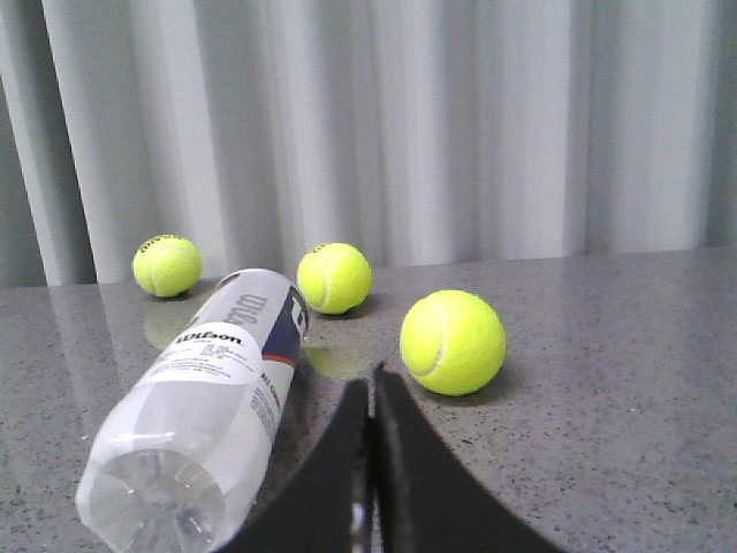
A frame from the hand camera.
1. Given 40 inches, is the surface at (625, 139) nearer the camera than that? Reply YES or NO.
YES
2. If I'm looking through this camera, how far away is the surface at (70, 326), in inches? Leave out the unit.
21.4
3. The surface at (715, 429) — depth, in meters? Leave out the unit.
0.312
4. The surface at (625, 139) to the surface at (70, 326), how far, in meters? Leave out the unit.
0.615
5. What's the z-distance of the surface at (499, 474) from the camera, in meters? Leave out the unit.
0.288
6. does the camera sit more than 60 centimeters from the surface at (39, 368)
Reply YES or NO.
NO
